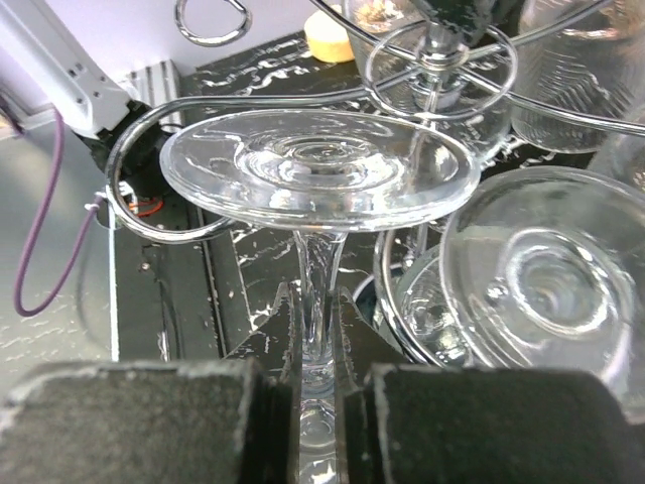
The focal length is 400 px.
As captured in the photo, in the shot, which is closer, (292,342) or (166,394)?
(166,394)

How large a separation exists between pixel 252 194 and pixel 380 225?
32 millimetres

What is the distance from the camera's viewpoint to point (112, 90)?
0.426 metres

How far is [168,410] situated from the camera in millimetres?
32

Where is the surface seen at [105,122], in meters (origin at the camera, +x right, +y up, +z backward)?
(-0.243, 0.136, -0.429)

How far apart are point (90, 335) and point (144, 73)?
0.505 metres

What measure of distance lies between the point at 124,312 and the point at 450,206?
0.490 m

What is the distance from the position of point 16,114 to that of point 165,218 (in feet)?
1.402

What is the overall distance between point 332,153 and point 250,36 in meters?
0.712

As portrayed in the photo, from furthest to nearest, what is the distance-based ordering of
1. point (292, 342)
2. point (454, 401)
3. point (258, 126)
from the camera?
1. point (258, 126)
2. point (292, 342)
3. point (454, 401)

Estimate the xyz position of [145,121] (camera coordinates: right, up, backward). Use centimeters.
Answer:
(-21.1, 14.5, -45.6)

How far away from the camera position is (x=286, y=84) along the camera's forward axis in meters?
0.652

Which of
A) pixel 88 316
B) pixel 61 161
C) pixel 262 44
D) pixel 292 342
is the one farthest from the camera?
pixel 262 44

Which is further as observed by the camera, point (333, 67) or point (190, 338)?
point (333, 67)

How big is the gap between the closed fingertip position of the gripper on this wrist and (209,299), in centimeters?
36.5

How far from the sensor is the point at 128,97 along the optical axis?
1.459ft

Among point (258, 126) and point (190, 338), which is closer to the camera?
point (258, 126)

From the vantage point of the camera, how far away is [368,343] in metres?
0.090

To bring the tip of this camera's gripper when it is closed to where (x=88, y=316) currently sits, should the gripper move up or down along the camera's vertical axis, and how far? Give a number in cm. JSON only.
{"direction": "down", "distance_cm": 6.9}

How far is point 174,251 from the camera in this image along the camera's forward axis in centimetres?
52.2

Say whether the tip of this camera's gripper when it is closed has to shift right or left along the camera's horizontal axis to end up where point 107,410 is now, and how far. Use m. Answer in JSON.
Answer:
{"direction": "left", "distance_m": 0.016}

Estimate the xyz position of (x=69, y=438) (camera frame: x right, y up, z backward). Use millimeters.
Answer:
(-20, -15, -31)

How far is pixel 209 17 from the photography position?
69.7cm

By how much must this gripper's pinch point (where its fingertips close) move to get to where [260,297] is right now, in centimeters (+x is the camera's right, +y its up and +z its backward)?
(-7.7, -4.2, -32.4)

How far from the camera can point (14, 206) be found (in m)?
0.622

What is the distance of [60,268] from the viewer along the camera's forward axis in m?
0.542

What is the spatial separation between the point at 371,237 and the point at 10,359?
1.554ft
